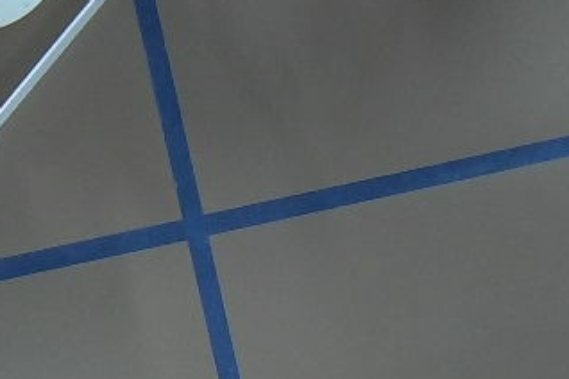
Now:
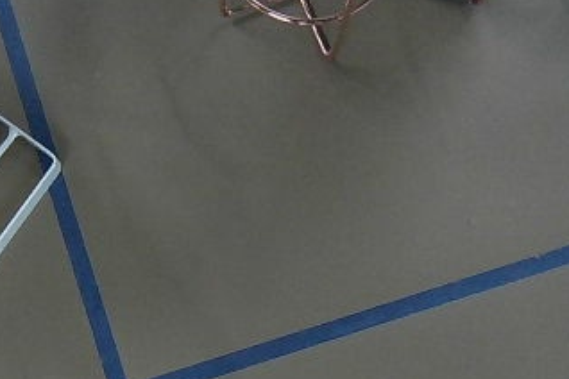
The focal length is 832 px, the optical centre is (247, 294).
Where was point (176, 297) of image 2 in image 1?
[266, 119]
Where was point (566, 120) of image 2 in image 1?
out of view
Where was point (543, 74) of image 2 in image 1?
out of view
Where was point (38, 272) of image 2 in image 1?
[110, 73]
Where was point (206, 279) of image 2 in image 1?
[302, 102]
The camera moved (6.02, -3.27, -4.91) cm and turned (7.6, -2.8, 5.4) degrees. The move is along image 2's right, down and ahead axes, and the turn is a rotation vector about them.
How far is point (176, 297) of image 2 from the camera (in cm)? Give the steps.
Match in image 1: (266, 119)
Lens distortion: small
Without the rotation = (266, 119) rotated by (-7.6, 2.8, -5.4) degrees = (295, 229)
Parallax in x = 295 − 176 = 119 px
Pixels from centre = 295 − 247 = 48 px
Depth = (focal length × move right − pixels from centre × move ahead) ÷ parallax = (832 × 6.02 − 48 × (-4.91)) ÷ 119 = (5008.64 − (-235.68)) ÷ 119 = 5244.32 ÷ 119 = 44.1 cm
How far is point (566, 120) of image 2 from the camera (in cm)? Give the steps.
Match in image 1: out of view, so can't triangulate
Depth by eye ≈ 45.5 cm
